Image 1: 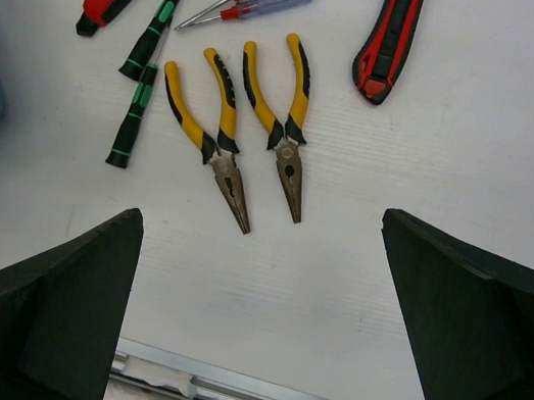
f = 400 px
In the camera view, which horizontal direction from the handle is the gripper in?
left
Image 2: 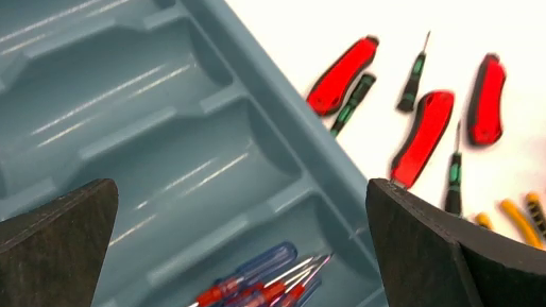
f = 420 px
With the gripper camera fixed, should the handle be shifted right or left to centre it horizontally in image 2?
left
